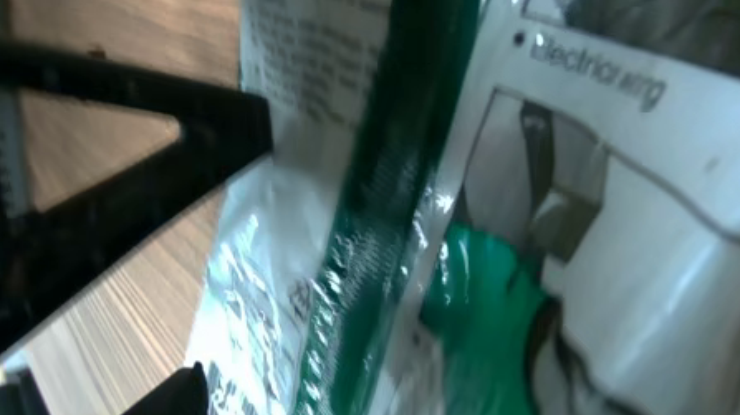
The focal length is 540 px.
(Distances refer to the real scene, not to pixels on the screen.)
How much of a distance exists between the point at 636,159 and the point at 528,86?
0.70 inches

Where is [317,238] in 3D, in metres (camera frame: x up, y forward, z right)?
(-0.007, 0.124, -0.012)

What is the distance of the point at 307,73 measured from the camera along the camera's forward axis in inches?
4.63

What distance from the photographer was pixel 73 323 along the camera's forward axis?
1.143ft

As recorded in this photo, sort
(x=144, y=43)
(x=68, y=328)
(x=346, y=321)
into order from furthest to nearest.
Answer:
(x=68, y=328) > (x=144, y=43) > (x=346, y=321)

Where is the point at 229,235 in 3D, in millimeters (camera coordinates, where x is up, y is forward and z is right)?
(-8, 159, -42)

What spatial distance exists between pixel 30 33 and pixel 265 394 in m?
0.263

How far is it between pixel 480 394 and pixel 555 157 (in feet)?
0.136

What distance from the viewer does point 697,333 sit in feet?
0.210

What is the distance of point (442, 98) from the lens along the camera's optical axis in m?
0.088

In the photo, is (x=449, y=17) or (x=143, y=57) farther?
(x=143, y=57)

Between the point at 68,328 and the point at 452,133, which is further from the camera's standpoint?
the point at 68,328

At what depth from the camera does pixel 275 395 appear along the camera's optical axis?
0.501 ft

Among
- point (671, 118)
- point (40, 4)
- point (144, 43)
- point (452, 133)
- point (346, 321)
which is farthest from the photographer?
point (40, 4)

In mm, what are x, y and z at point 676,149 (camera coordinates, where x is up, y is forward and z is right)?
(7, 64, 36)

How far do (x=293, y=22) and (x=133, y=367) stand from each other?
217 millimetres

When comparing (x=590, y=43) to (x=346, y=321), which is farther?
(x=346, y=321)

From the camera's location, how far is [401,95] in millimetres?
96

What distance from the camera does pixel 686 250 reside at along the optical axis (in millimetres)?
63

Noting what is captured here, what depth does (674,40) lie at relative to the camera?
0.209ft

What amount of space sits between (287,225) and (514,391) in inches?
2.76

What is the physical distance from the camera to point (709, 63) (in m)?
0.062

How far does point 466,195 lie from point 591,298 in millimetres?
25
